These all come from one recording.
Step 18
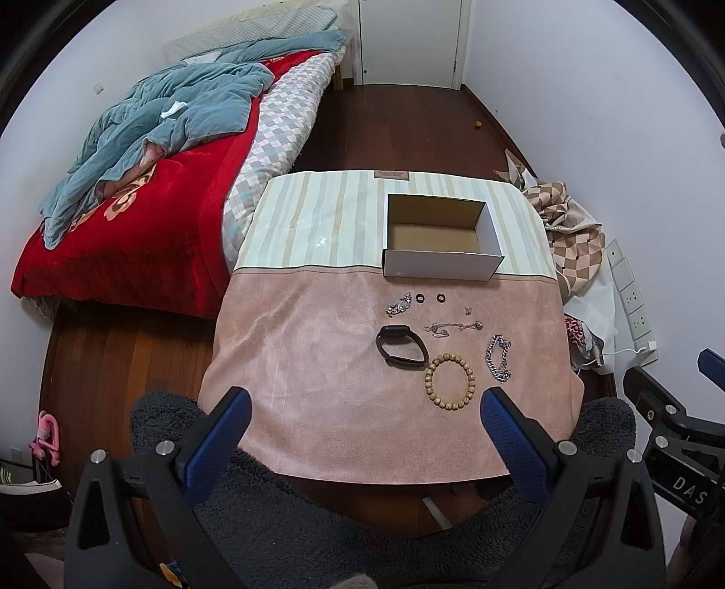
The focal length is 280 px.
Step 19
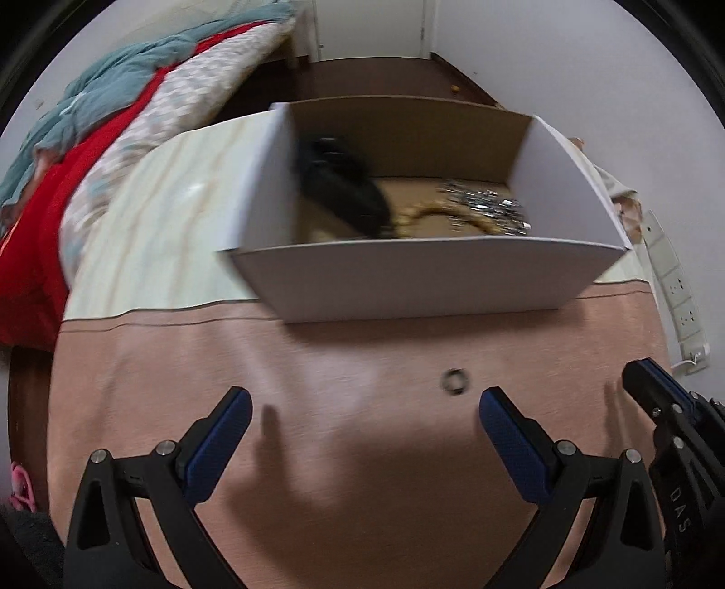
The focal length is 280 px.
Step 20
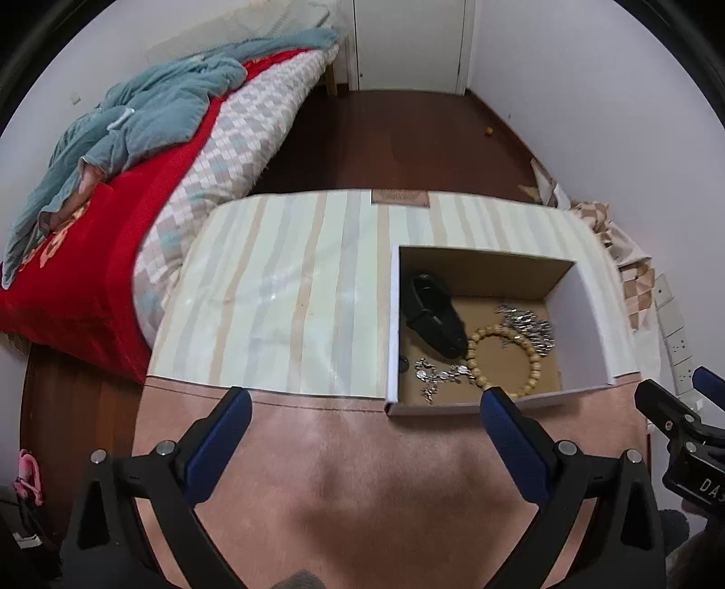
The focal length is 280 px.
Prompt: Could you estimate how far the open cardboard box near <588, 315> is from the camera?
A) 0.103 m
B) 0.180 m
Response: B

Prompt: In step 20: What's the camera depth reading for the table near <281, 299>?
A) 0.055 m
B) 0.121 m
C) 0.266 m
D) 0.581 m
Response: C

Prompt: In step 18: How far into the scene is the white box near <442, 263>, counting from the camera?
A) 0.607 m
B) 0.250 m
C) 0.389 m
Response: C

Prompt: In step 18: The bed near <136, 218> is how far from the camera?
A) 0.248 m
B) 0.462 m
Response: B

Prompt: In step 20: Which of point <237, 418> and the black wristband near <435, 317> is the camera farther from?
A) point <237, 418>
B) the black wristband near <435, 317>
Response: B

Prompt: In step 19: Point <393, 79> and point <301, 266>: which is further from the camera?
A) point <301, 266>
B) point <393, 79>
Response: B

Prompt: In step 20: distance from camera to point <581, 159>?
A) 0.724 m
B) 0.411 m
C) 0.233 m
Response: A

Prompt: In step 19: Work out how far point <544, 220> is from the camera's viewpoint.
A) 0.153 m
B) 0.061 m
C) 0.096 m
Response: A

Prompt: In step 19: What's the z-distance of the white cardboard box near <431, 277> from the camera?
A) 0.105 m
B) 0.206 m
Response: A

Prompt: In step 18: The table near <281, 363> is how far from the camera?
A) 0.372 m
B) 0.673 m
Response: A

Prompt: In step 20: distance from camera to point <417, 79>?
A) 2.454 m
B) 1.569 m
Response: B

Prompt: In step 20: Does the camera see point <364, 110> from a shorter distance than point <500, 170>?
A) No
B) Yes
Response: A

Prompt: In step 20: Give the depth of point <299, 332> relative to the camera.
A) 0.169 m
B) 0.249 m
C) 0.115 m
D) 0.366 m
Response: B

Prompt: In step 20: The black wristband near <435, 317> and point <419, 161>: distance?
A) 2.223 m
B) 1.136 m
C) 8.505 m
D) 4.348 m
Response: B

